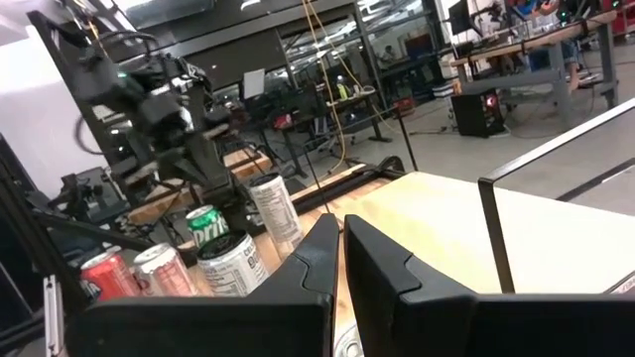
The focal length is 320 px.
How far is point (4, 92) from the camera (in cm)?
274.4
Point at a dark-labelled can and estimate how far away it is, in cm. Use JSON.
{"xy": [230, 262], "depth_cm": 30.4}
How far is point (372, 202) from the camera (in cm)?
58.4
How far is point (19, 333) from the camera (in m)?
0.718
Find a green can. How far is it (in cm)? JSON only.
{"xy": [208, 226], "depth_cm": 65.9}
